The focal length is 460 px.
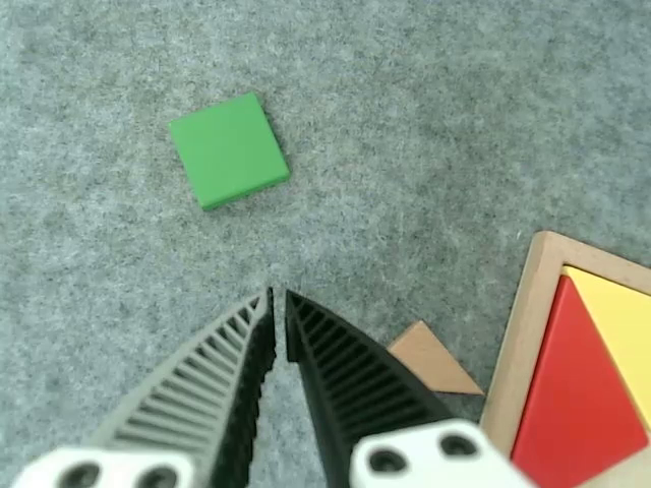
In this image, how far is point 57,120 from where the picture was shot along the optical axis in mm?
181

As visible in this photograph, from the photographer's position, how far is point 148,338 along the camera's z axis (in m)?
0.167

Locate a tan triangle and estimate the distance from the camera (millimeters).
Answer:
[431, 361], 167 millimeters

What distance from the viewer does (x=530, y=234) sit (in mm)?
181

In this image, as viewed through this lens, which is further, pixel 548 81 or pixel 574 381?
pixel 548 81

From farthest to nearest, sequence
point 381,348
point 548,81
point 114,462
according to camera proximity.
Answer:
point 548,81 > point 381,348 > point 114,462

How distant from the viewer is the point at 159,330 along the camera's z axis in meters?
0.168

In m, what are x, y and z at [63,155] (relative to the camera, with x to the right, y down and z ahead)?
(-0.098, -0.034, 0.179)

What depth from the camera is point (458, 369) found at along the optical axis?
0.168m

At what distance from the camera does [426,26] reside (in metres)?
0.194

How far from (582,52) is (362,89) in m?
0.097

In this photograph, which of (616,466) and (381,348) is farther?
(616,466)

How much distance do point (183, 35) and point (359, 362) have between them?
0.155 m

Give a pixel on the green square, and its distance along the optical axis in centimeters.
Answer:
[228, 148], 17.2 centimeters

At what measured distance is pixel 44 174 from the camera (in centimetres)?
17.7

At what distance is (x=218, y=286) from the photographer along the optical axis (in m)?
0.171

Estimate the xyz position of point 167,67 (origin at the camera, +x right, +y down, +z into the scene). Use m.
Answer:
(-0.060, -0.070, 0.185)

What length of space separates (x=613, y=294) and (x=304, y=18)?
159 millimetres

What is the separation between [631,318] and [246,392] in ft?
0.475
